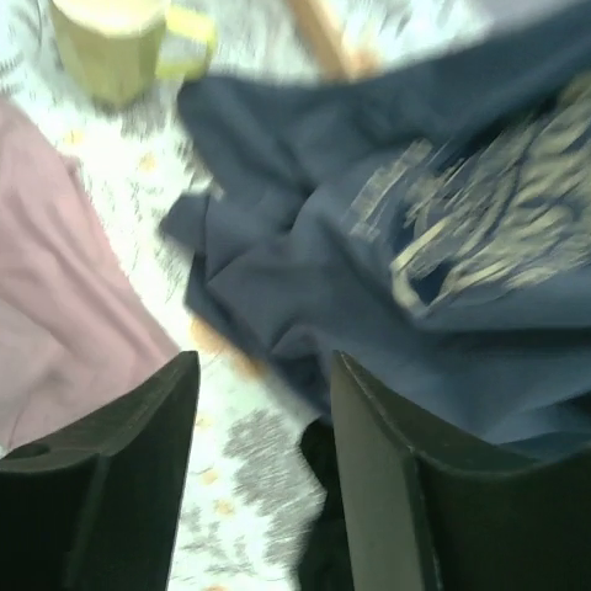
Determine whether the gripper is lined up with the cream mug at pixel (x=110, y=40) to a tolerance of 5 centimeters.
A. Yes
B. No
B
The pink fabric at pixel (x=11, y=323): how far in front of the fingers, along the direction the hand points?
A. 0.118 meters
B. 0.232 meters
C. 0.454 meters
A
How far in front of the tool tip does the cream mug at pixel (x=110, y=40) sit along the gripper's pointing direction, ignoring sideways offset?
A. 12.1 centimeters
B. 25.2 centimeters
B
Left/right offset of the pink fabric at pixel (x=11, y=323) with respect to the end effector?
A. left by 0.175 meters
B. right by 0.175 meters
A
